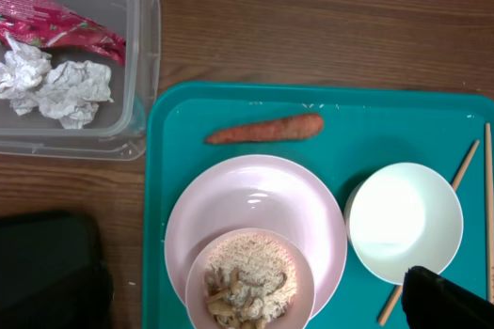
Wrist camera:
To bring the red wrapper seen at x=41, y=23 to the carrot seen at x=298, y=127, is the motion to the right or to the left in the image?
right
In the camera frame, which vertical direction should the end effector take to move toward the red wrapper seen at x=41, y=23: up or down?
up
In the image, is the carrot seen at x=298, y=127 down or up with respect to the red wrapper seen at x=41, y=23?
down
